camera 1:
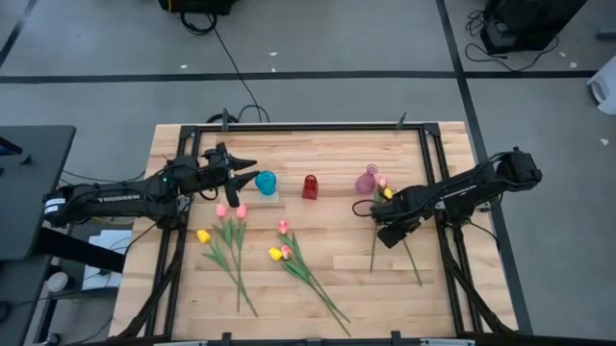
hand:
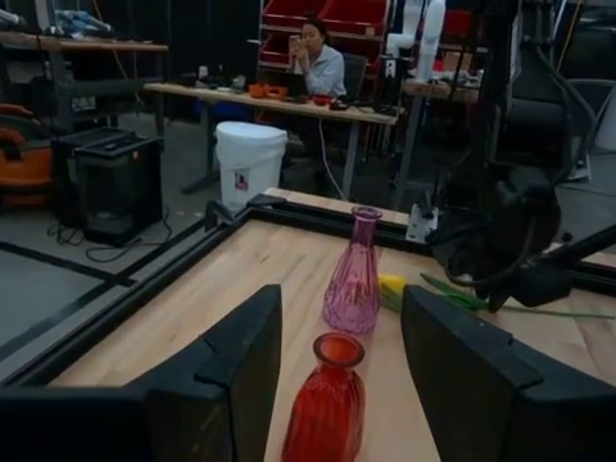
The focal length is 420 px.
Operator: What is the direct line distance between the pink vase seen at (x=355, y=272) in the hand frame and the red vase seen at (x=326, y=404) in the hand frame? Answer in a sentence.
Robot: Taking depth into account, the pink vase seen at (x=355, y=272) in the hand frame and the red vase seen at (x=326, y=404) in the hand frame are 20cm apart.
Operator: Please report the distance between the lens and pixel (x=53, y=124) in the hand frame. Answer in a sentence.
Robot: Measured from the camera, pixel (x=53, y=124) in the hand frame is 316cm away.
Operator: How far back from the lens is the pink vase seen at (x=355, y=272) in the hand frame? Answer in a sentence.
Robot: The pink vase seen at (x=355, y=272) in the hand frame lies at roughly 48cm from the camera.
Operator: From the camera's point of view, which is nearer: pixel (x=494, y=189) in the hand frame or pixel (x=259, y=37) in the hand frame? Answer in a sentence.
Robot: The nearer to the camera, of pixel (x=494, y=189) in the hand frame and pixel (x=259, y=37) in the hand frame, is pixel (x=494, y=189) in the hand frame.
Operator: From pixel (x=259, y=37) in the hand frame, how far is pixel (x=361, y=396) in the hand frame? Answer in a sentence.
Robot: The estimated distance from pixel (x=361, y=396) in the hand frame to pixel (x=259, y=37) in the hand frame is 399cm.
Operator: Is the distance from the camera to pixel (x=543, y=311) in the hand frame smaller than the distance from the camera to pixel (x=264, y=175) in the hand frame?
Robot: Yes.
